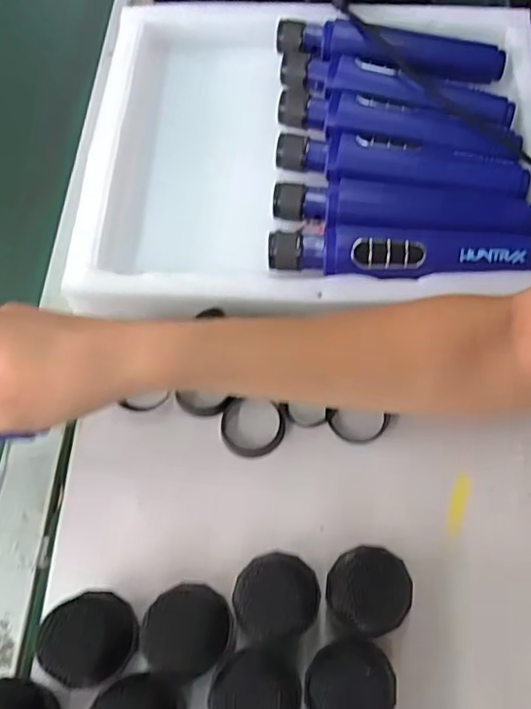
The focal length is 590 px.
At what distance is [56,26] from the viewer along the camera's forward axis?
0.866 metres

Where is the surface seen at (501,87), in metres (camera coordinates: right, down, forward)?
(0.198, -0.222, 0.469)

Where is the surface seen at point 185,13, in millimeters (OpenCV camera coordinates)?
(-65, -293, 520)

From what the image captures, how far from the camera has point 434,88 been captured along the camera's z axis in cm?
45.9

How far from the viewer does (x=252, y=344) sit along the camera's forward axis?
0.329 meters

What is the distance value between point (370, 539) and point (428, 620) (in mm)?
60

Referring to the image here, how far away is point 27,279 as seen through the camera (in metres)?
0.644

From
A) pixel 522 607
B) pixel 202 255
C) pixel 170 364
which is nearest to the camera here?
pixel 170 364

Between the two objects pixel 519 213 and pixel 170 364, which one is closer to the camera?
pixel 170 364

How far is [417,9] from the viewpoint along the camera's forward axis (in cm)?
49.4

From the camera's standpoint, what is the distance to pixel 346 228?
41.0 centimetres

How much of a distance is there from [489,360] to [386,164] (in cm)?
17.8

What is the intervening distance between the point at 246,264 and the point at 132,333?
21.6 centimetres

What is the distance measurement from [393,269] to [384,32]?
0.226 m

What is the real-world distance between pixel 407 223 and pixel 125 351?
0.718 feet

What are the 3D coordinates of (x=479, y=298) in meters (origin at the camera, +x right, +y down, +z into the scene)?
(0.134, -0.034, 0.350)

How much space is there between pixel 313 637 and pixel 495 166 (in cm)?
35.0

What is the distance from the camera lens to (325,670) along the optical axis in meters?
0.302

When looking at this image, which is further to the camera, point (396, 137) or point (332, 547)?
point (396, 137)

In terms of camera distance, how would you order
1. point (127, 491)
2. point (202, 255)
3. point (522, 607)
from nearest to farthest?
1. point (522, 607)
2. point (127, 491)
3. point (202, 255)

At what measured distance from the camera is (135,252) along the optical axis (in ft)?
1.619

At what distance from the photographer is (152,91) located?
0.507 meters
